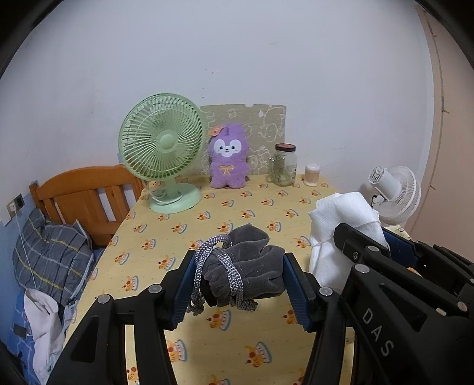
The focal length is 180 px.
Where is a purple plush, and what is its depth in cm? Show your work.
Pixel: (229, 169)
Endpoints: (210, 157), (246, 155)
Size in the image = sqrt((246 - 210)**2 + (157 - 155)**2) = 36 px
Physical size ~ 12.2 cm
Depth = focal length * physical size / size in the image = 180 * 12.2 / 36 = 61.0 cm
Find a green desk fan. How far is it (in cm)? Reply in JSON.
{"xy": [160, 136], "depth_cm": 34.7}
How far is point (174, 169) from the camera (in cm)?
42.3
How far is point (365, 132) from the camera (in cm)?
64.1
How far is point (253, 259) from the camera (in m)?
0.108
